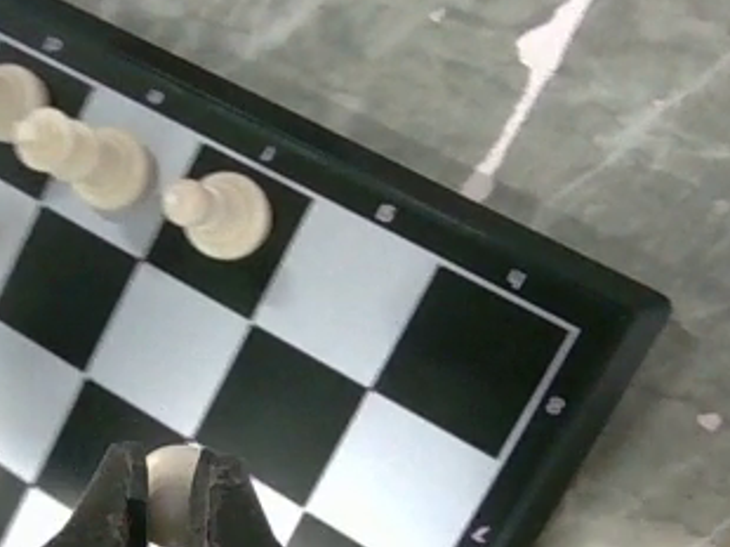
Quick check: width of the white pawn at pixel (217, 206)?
1.9 centimeters
